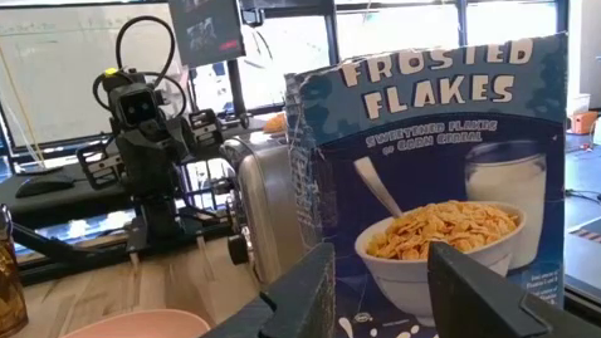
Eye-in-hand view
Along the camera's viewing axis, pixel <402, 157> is 27 cm out.
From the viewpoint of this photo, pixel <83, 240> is 81 cm away.
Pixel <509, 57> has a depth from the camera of 26 cm.
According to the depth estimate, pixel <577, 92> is 428 cm from the camera.
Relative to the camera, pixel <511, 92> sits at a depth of 27 cm.
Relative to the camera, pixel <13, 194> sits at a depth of 114 cm.
